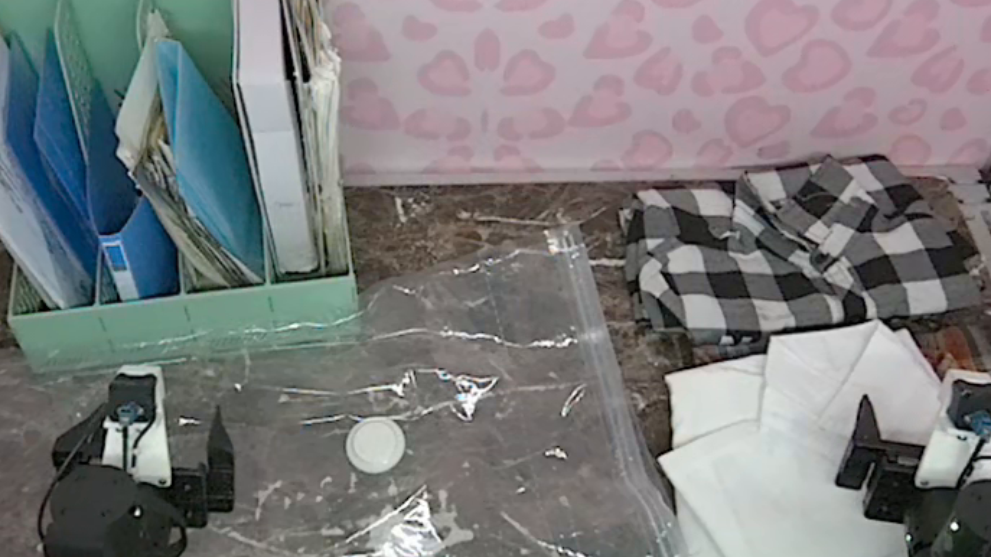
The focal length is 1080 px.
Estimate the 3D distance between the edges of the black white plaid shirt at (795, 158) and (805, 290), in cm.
16.8
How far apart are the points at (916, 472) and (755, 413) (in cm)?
17.3
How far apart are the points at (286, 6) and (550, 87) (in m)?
0.318
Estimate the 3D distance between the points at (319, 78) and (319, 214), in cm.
14.8
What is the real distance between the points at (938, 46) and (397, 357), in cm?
66.0
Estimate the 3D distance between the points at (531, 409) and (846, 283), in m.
0.350
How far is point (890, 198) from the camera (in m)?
1.185
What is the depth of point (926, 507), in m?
0.809
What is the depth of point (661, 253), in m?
1.118
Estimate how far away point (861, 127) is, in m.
1.232
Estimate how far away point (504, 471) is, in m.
0.992
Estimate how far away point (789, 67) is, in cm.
116.4
